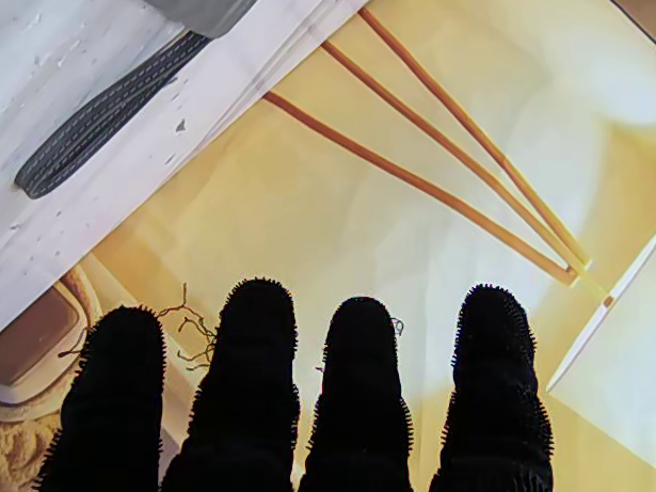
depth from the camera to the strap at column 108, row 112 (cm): 30.2
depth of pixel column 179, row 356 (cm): 51.0
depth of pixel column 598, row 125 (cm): 64.4
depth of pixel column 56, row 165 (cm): 30.2
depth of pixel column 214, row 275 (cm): 53.4
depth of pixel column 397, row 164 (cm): 59.0
